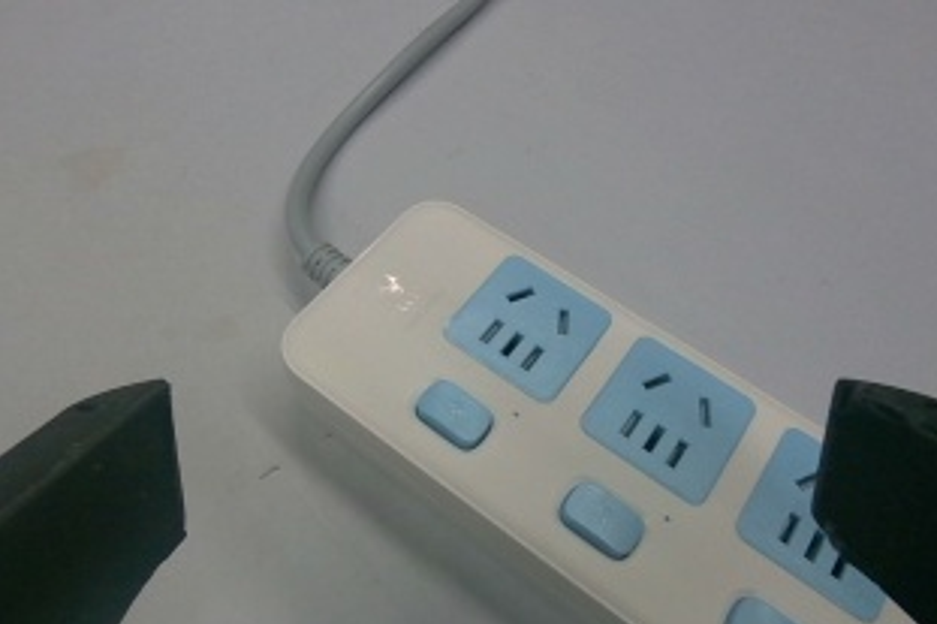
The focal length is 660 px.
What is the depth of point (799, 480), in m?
0.157
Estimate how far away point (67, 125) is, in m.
0.244
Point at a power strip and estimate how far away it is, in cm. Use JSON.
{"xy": [619, 462], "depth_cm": 15.7}
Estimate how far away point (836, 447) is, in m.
0.086
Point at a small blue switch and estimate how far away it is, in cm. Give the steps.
Location: (450, 411)
Endpoints: (426, 394), (485, 436)
Size in the image = sqrt((485 - 426)**2 + (436 - 394)**2) = 72 px
True size ~ 1.8 cm
Depth = focal length * true size / size in the image = 660 * 1.8 / 72 = 16.5 cm
